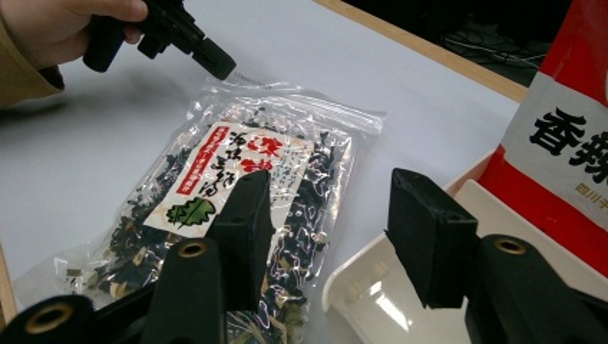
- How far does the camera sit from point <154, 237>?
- About 22.1 centimeters.
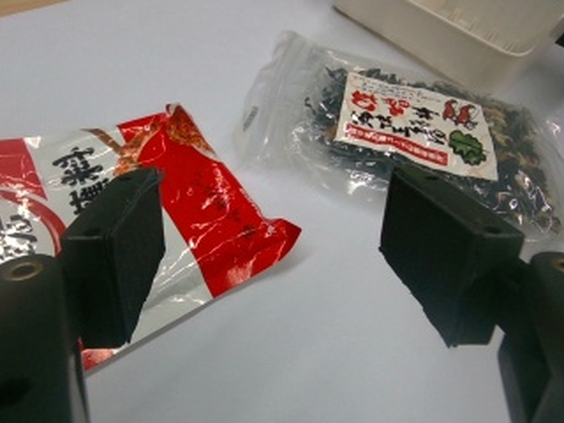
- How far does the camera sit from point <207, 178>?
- About 23.7 centimeters.
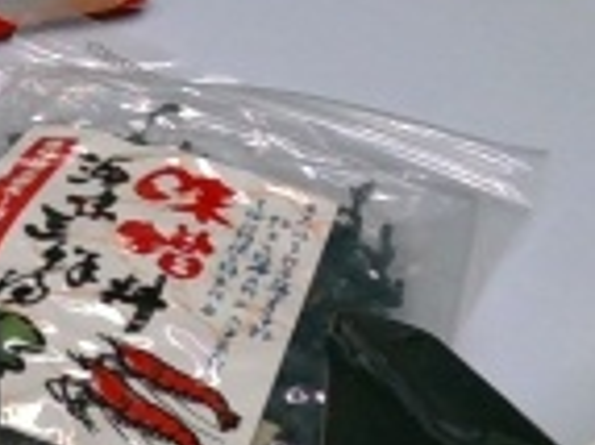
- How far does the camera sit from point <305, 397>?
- About 21.6 centimeters.
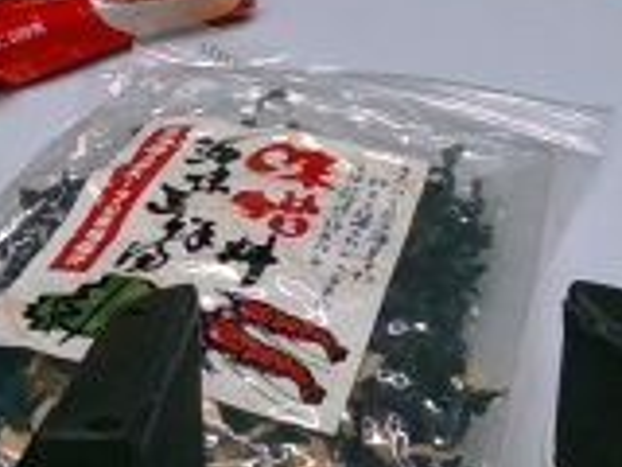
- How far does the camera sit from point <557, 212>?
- About 28.6 centimeters.
